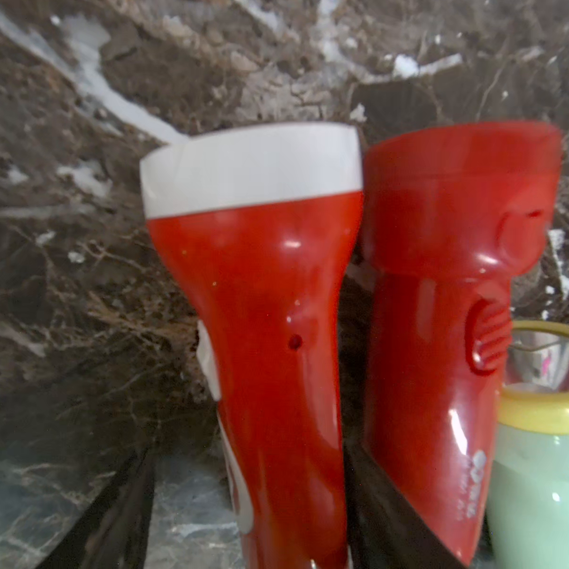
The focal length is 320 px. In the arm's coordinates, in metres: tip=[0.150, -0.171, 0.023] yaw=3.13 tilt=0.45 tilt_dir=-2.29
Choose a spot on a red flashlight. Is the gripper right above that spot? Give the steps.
Red flashlight: pixel (252, 295)
Where the gripper would land: (245, 464)
Gap right in the image ≈ -0.008 m, ignoring height (the point only appears right of the landing spot because of the viewpoint)
Gap up in the image ≈ 0.053 m
Image right, in the arm's axes = (cos(yaw), sin(yaw)) = (cos(3.13), sin(3.13)) = (-1.000, 0.012)
Image up, in the arm's axes = (-sin(yaw), cos(yaw)) = (-0.012, -1.000)
Move = gap right × image right + gap up × image up = -0.008 × (-1.000, 0.012) + 0.053 × (-0.012, -1.000) = (0.007, -0.053) m
New position = tip + move = (0.150, -0.171) + (0.007, -0.053) = (0.157, -0.224) m
Distance to move = √(0.007² + (-0.053)²) = 0.053 m
Lined up (within 0.02 m)? 0.053 ≥ 0.02, so no
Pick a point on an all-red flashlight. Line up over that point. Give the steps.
All-red flashlight: pixel (449, 295)
Where the gripper would land: (245, 464)
Gap right in the image ≈ 0.048 m
Gap up in the image ≈ 0.049 m
Image right, in the arm's axes = (cos(yaw), sin(yaw)) = (cos(3.13), sin(3.13)) = (-1.000, 0.012)
Image up, in the arm's axes = (-sin(yaw), cos(yaw)) = (-0.012, -1.000)
Move = gap right × image right + gap up × image up = 0.048 × (-1.000, 0.012) + 0.049 × (-0.012, -1.000) = (-0.049, -0.048) m
New position = tip + move = (0.150, -0.171) + (-0.049, -0.048) = (0.101, -0.219) m
Distance to move = √((-0.049)² + (-0.048)²) = 0.069 m
Lined up before the move (within 0.02 m)? 0.069 ≥ 0.02, so no
